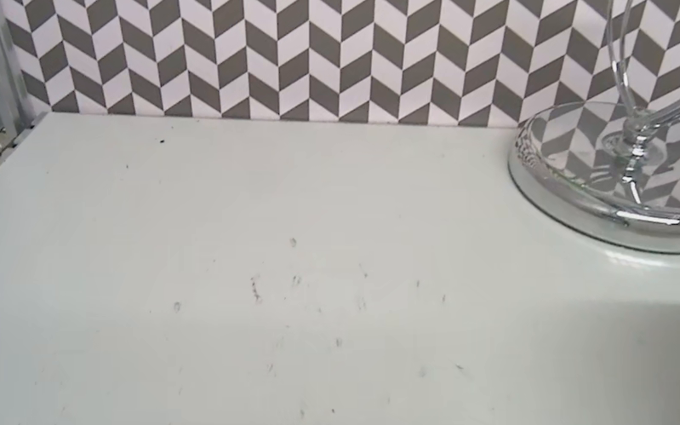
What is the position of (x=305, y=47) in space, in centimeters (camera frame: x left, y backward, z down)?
(2.9, -45.8, -12.5)

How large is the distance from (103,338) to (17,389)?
4.4cm

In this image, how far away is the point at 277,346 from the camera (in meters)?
0.287

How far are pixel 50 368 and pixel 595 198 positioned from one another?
12.51 inches

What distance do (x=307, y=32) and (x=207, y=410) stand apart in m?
0.294

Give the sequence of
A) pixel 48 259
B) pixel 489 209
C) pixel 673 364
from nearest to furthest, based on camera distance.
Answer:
pixel 673 364 → pixel 48 259 → pixel 489 209

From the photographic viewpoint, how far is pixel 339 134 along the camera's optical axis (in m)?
0.467

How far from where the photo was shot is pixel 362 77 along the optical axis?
0.470m

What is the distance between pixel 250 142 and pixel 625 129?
10.39 inches

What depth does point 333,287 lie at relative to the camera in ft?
1.059

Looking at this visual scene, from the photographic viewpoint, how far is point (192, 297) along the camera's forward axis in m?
0.311

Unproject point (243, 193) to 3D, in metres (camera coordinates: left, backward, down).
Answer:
(0.067, -0.393, -0.012)

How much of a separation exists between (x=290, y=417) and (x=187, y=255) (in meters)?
0.123

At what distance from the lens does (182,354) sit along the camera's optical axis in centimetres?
28.0

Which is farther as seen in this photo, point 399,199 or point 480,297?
point 399,199

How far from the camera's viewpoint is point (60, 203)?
0.373 m

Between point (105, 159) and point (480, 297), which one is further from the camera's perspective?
point (105, 159)

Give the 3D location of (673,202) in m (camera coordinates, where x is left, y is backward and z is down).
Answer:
(-0.196, -0.362, -0.007)

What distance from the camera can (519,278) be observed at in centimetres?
33.7

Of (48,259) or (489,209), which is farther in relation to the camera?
(489,209)

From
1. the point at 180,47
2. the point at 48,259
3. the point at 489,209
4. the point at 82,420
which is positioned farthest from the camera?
the point at 180,47

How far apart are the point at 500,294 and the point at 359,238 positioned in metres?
0.086

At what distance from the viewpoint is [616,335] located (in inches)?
11.99
